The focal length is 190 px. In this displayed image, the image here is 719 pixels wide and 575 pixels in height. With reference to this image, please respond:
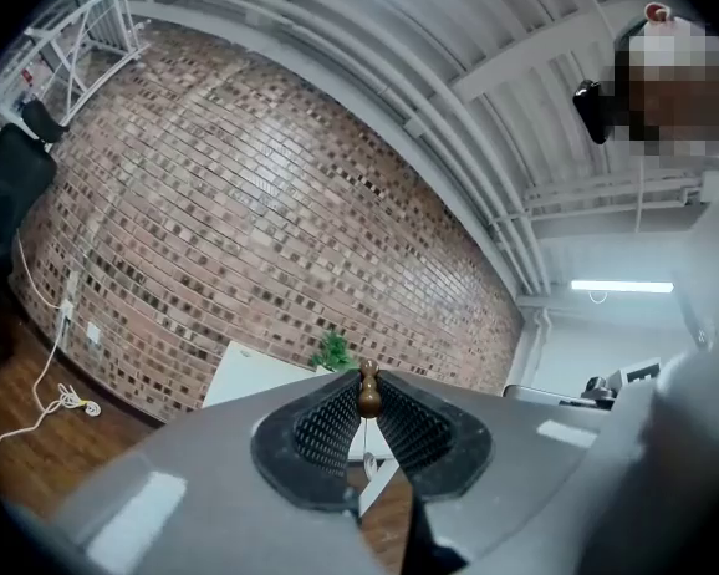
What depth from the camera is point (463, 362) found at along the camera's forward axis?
5.722ft

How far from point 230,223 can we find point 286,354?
728 millimetres

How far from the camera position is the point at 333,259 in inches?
41.12

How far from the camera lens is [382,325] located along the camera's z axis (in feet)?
4.032

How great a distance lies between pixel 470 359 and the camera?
5.938 feet

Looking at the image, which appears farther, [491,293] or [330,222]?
[491,293]

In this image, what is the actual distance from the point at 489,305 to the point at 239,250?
2.424 meters

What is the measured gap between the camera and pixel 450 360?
1.631 meters

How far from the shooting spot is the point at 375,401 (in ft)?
0.315

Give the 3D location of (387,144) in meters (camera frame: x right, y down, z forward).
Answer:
(0.201, -1.047, 1.159)

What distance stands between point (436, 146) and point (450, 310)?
146.1 centimetres

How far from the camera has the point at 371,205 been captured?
113.3cm

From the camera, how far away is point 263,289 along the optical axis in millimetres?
880

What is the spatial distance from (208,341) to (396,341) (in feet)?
3.732

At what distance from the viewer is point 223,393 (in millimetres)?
458

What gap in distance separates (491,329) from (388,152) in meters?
2.255

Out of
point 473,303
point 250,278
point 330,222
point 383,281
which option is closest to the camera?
point 250,278

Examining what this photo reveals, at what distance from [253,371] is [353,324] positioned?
0.615 meters

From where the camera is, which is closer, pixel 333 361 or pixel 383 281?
pixel 333 361

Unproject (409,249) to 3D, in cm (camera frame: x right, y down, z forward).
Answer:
(36.2, -27.3, 130.0)

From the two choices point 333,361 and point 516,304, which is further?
point 516,304

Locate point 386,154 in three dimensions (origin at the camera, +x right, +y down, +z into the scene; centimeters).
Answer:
(18.8, -95.2, 116.1)

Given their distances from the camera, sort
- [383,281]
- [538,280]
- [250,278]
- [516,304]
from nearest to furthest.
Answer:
[250,278]
[383,281]
[538,280]
[516,304]
